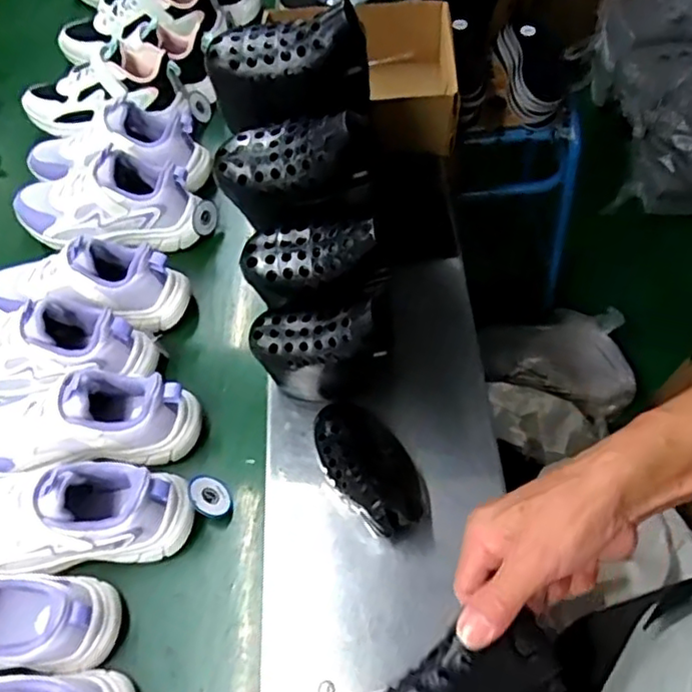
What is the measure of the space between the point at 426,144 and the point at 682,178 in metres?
0.975

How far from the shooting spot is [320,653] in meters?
0.549

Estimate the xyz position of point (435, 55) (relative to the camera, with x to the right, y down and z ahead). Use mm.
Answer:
(129, -420, 895)

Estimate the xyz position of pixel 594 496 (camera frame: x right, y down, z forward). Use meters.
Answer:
(0.141, 0.085, 0.358)

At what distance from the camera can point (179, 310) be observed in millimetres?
754

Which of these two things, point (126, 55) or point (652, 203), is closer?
point (126, 55)

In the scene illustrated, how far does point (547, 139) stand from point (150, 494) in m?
0.868

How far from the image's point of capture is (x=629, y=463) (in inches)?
14.09

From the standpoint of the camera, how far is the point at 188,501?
61.2cm

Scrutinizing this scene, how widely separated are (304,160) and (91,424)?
1.051 ft

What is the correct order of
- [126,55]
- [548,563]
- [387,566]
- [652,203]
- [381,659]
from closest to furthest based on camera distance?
[548,563] → [381,659] → [387,566] → [126,55] → [652,203]

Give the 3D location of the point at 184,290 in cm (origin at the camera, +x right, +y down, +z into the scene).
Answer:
(-19.6, -6.7, 75.8)

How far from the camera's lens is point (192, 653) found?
587mm

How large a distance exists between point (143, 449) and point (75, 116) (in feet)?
1.735

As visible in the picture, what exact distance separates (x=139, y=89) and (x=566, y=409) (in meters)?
0.937

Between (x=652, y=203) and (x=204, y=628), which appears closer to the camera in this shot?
(x=204, y=628)

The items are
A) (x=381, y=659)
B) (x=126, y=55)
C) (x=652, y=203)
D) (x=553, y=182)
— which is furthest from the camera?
(x=652, y=203)

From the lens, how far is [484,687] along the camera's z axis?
360 mm

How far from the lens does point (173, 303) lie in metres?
0.748

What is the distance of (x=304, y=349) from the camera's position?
0.543 metres

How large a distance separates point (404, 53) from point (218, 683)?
82.2cm

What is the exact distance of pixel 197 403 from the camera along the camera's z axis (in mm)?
687

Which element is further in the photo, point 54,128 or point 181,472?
point 54,128
